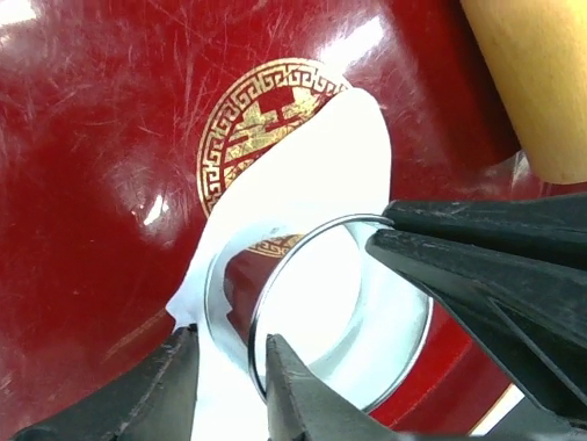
Is the right half of the image free of the brown wooden rolling pin?
Answer: no
If the image were flipped top to bottom before planning, on which side, right or left, would the brown wooden rolling pin appear?
Answer: right
Swinging the camera right or left would put the red plate at pixel (8, 142) closer to the centre of view. Which is it?
Answer: left
